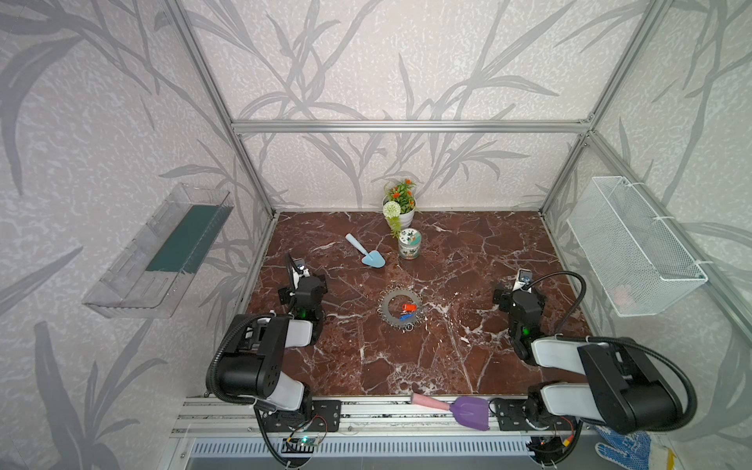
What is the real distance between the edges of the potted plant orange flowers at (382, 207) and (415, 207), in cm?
14.0
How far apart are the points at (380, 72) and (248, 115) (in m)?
0.464
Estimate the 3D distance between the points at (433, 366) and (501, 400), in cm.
19.4
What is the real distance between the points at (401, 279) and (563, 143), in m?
0.768
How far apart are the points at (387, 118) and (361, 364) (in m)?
0.785
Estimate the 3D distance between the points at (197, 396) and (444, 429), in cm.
69.7
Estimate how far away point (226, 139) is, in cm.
97.3
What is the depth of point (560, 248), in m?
1.173
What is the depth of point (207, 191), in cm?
88.1
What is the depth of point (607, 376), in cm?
44.6
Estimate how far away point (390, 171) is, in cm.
114.9
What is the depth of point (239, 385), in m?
0.444
